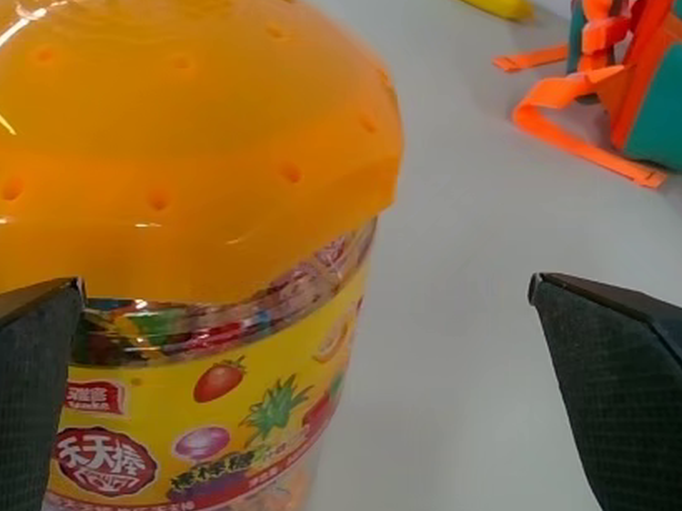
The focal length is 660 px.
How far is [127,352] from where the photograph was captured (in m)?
0.14

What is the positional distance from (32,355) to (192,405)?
0.09 metres

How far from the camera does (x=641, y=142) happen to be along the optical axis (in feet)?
1.76

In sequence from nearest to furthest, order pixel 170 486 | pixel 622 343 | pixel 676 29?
pixel 622 343
pixel 170 486
pixel 676 29

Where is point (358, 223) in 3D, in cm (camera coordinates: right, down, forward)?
(0.4, -0.8, 16.1)

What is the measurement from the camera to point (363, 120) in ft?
0.52

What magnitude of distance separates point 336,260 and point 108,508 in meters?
0.10

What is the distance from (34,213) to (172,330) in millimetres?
40

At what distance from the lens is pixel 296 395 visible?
18.5 cm

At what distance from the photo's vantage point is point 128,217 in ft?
0.39

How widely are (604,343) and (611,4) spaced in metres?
0.57

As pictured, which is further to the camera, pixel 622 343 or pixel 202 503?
pixel 202 503

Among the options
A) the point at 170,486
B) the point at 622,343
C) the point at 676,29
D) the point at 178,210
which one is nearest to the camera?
the point at 622,343

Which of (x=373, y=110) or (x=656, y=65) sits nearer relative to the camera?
(x=373, y=110)

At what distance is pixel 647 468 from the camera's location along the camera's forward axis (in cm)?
7.6

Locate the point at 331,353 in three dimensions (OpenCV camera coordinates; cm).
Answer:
(-0.3, 2.8, 18.9)

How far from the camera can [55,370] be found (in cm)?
8.7

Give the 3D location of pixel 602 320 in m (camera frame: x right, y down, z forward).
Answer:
(0.033, 0.008, 0.087)

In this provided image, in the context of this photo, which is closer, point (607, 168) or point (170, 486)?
point (170, 486)

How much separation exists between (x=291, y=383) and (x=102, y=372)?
55 millimetres

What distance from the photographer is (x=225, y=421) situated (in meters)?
0.17

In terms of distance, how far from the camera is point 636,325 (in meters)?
0.08
